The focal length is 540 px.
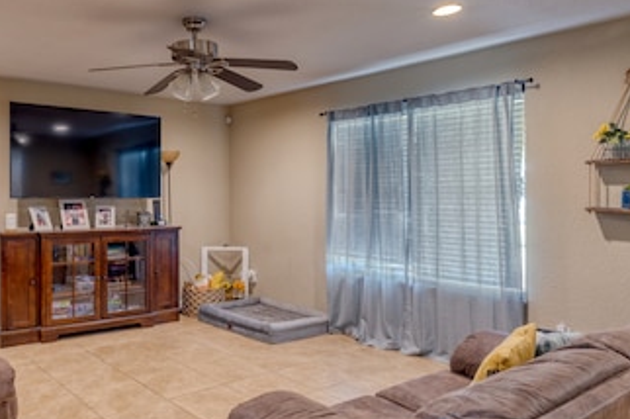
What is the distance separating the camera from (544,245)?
13.4 ft

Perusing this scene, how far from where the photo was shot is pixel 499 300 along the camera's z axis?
13.9ft

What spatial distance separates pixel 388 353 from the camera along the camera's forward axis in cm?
472

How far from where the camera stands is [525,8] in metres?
3.41

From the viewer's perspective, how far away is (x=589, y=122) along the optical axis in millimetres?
3893

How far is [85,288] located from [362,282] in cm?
257

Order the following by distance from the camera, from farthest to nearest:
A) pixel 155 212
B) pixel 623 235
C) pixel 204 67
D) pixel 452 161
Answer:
1. pixel 155 212
2. pixel 452 161
3. pixel 623 235
4. pixel 204 67

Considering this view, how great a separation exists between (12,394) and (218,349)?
2511mm

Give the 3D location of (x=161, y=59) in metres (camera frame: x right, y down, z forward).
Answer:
(-1.24, -1.20, 4.13)

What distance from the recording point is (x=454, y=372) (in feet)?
9.27

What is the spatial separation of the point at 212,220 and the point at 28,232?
234 centimetres

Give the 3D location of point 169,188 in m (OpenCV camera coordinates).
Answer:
(-1.66, -0.23, 5.85)

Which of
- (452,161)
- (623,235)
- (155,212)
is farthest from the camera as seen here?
(155,212)

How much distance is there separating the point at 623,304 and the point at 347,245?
2155mm

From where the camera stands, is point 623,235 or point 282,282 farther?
point 282,282

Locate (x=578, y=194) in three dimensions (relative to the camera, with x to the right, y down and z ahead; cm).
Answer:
(168, -10, 396)

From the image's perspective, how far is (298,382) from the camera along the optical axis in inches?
151

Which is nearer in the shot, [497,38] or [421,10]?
[421,10]

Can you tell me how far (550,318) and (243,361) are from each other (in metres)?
2.20

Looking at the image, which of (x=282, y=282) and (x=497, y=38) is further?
(x=282, y=282)

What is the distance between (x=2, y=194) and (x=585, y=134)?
471cm

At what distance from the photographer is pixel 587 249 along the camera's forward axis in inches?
154

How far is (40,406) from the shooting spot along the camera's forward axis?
3.11 meters
